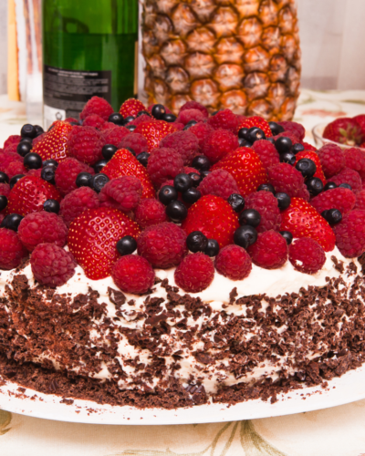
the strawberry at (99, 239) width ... 3.0 cm
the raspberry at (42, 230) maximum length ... 2.2 cm
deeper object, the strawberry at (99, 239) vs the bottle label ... The bottle label
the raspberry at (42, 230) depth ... 37.8 cm
